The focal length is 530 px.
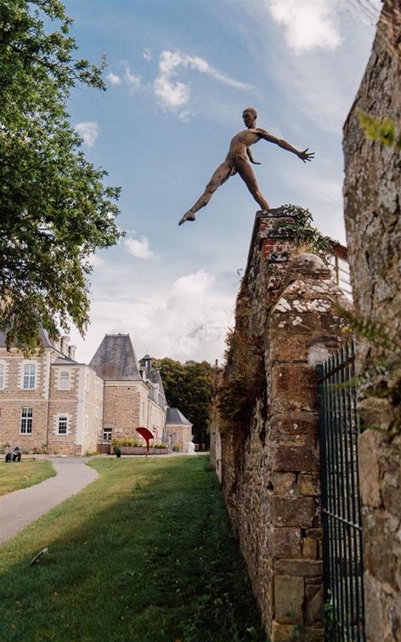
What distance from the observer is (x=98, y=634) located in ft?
15.9

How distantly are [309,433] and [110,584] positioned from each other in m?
3.44

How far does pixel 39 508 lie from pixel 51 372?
28.6 meters

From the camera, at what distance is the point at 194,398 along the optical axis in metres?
65.4

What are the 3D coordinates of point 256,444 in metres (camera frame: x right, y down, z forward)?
(0.60, 1.33, 5.76)

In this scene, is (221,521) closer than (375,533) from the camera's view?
No

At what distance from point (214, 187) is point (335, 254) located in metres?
1.83

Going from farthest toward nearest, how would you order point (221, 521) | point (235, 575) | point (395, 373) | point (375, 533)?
1. point (221, 521)
2. point (235, 575)
3. point (375, 533)
4. point (395, 373)

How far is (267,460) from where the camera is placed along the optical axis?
4.78 m

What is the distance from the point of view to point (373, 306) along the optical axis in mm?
2148

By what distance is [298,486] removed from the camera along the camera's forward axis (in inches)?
167

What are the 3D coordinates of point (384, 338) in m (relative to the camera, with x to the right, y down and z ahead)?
(0.52, 0.05, 1.51)

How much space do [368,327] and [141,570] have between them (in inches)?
244

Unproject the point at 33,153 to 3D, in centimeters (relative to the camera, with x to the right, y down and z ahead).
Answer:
(-350, -351, 1119)

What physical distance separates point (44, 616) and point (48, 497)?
10.3 metres

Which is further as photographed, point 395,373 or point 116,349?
point 116,349

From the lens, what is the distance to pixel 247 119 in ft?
22.5

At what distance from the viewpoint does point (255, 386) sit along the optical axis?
5492 mm

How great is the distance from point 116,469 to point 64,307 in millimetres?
11716

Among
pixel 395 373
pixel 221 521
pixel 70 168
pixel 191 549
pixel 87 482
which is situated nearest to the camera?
pixel 395 373

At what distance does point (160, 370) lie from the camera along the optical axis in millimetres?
65683

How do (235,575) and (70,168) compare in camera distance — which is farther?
(70,168)

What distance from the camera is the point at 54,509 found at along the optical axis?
41.4 ft
